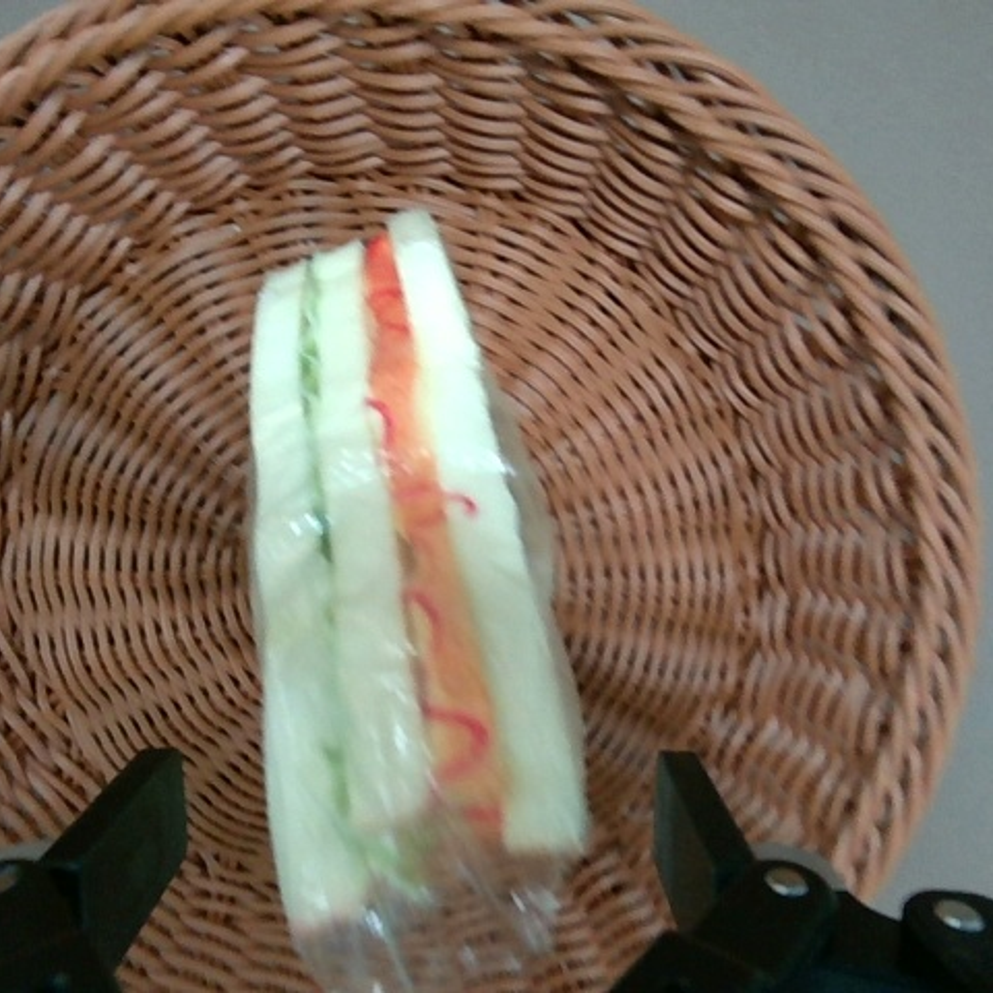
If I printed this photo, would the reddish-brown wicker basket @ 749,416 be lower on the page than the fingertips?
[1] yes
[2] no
2
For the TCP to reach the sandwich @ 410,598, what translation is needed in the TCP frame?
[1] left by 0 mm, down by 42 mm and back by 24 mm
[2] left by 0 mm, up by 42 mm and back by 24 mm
2
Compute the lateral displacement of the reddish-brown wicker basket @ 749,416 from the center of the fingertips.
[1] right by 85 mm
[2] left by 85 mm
1
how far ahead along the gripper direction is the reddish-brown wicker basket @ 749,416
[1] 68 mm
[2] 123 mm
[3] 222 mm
1
